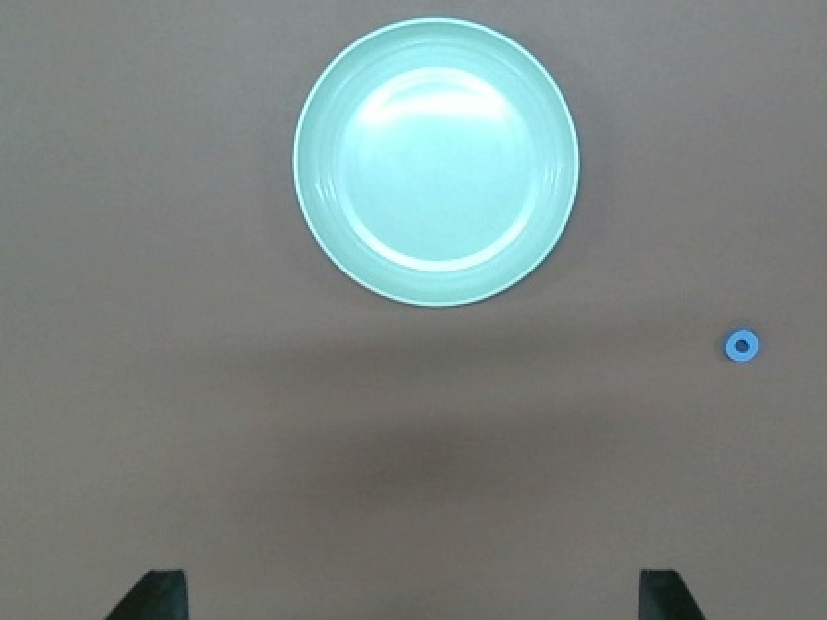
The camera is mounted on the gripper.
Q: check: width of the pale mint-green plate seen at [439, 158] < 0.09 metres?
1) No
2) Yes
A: 1
